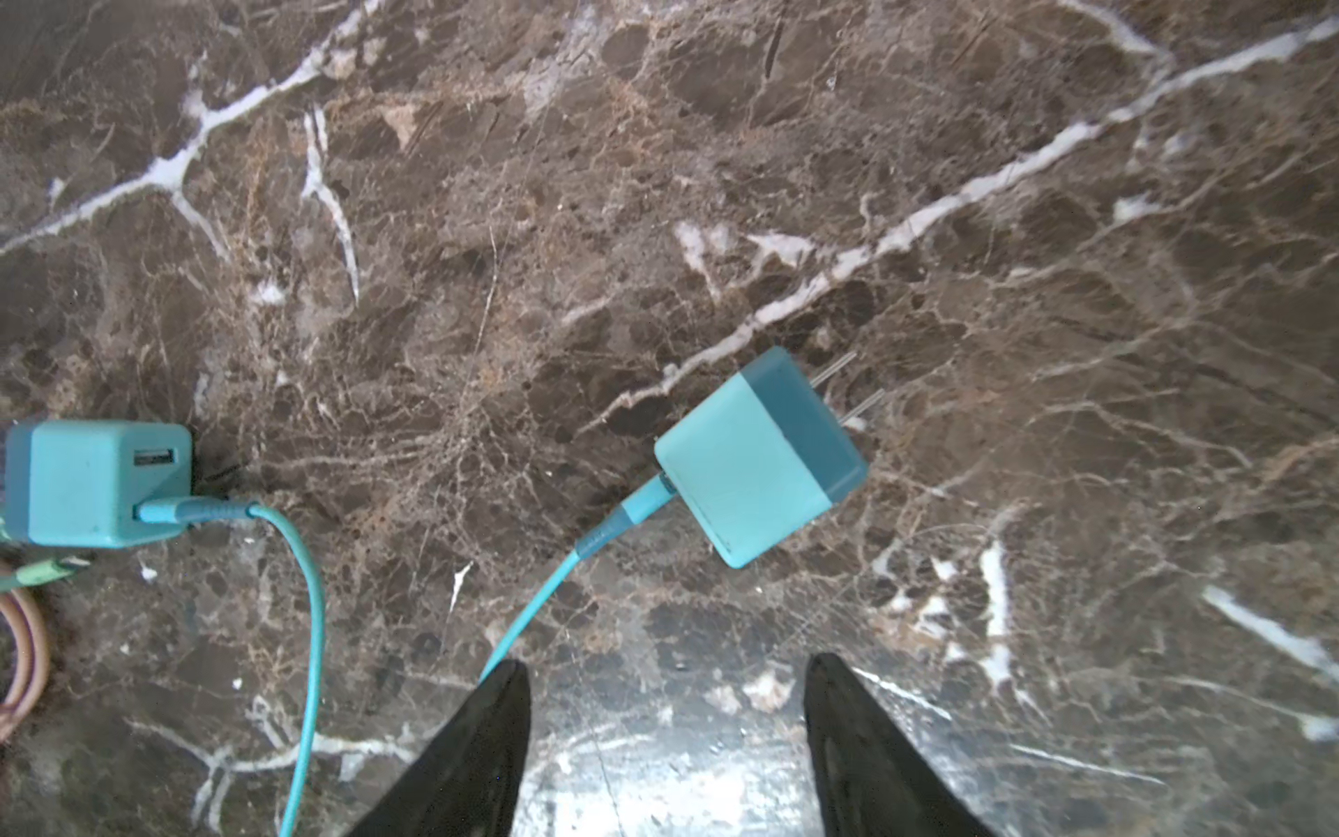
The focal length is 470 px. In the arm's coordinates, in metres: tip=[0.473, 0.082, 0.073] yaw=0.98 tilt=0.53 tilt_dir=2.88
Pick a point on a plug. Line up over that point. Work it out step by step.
Plug: pixel (760, 457)
Going straight down, the gripper lands at: (698, 586)
Offset right in the picture ≈ 0.020 m
Offset up in the picture ≈ 0.040 m
Picture right, in the arm's axes = (cos(yaw), sin(yaw)) = (cos(0.98), sin(0.98)) = (0.557, 0.830)
Picture up, in the arm's axes = (-sin(yaw), cos(yaw)) = (-0.830, 0.557)
Move = offset right · picture right + offset up · picture up = 0.020 · (0.557, 0.830) + 0.040 · (-0.830, 0.557) = (-0.022, 0.039) m
Goal = tip + move = (0.473, 0.082) + (-0.022, 0.039) = (0.451, 0.121) m
Distance to move = √((-0.022)² + 0.039²) = 0.045 m
Lined up before moving (within 0.02 m)? 0.045 ≥ 0.02, so no
